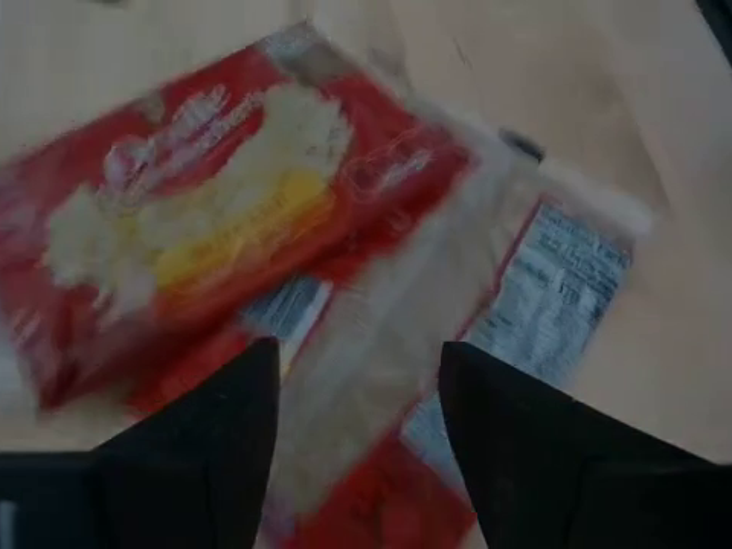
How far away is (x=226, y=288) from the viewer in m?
0.171

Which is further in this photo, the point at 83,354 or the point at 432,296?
the point at 432,296

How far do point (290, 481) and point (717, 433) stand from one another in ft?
0.493

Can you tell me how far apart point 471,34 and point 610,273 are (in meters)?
0.136

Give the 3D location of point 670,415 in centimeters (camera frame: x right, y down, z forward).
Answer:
(10.8, 5.0, 18.4)

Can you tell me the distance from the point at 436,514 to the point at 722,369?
12.1 centimetres

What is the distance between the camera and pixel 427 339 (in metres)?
0.184

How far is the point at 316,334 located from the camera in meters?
0.179

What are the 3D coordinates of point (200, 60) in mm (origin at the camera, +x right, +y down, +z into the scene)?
(-78, -101, 226)

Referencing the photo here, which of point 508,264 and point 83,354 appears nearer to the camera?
point 83,354

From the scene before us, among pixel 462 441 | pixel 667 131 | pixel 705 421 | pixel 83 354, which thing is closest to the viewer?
pixel 462 441

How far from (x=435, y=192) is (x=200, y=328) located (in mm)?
109

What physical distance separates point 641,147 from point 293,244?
0.165 meters

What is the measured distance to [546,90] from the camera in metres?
0.241

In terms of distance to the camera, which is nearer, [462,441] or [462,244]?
[462,441]

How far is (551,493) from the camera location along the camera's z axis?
0.067 meters

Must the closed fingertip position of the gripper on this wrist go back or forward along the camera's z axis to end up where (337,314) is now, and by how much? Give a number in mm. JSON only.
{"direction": "forward", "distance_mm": 74}

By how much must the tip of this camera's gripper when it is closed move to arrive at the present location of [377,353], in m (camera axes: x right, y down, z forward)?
(0.003, 0.008, 0.070)

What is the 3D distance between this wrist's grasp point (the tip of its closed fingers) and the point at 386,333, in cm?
7.4

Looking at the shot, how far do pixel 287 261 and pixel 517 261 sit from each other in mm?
91

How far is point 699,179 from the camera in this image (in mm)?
229

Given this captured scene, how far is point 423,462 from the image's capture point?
0.166m

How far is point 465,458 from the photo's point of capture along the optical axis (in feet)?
0.303

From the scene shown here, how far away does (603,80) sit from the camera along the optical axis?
0.247m

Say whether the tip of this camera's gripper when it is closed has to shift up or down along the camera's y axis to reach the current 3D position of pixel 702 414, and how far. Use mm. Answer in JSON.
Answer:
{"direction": "down", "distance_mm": 30}

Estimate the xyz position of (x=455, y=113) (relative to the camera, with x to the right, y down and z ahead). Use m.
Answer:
(0.040, -0.073, 0.229)

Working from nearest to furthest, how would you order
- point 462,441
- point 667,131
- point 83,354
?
point 462,441
point 83,354
point 667,131
